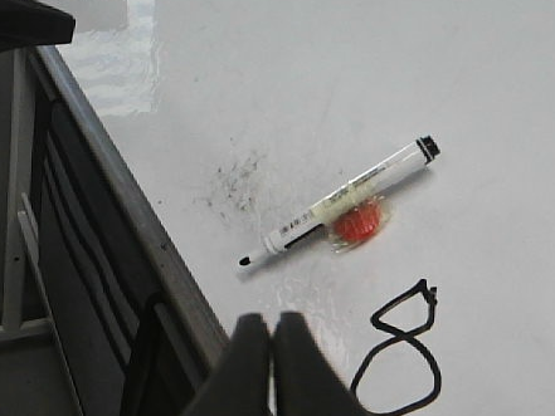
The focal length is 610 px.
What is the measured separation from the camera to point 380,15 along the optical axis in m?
0.449

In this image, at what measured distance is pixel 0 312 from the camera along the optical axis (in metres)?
1.224

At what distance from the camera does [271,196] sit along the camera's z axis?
1.385 feet

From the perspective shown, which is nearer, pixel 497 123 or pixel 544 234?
pixel 544 234

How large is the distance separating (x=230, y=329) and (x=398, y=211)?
12.6 centimetres

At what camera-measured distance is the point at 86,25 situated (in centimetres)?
66.5

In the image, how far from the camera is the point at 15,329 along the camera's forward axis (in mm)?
1256

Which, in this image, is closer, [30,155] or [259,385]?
[259,385]

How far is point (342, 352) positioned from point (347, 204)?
86 mm

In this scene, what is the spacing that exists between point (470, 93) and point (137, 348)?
39.5 cm

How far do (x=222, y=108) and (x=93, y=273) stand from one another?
29.7 cm

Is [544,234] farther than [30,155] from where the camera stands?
No

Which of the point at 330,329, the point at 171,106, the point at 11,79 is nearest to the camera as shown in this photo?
the point at 330,329

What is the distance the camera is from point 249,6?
1.753ft

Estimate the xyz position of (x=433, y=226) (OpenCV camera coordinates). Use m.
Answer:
(0.089, 0.011, 0.351)

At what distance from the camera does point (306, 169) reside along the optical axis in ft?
1.374

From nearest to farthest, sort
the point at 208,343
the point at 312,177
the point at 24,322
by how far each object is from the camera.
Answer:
the point at 208,343 → the point at 312,177 → the point at 24,322

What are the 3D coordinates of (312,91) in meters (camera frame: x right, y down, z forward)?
(0.026, -0.086, 0.450)

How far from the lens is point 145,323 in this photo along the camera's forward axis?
1.913 feet

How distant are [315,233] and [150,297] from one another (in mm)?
237

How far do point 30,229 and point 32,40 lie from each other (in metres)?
0.617

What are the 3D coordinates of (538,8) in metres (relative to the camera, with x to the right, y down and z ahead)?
(0.161, -0.124, 0.380)

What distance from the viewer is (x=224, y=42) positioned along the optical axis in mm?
531
